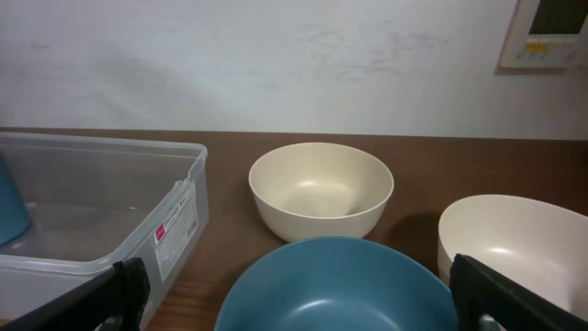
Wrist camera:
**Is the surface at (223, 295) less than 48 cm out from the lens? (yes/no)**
Yes

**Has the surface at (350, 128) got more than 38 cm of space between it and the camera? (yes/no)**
Yes

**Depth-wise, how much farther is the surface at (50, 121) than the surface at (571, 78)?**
10.8 cm

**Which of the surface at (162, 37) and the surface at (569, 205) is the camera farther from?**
The surface at (162, 37)

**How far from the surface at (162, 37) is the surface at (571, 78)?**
77.2 cm

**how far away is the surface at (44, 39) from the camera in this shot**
57.5 cm

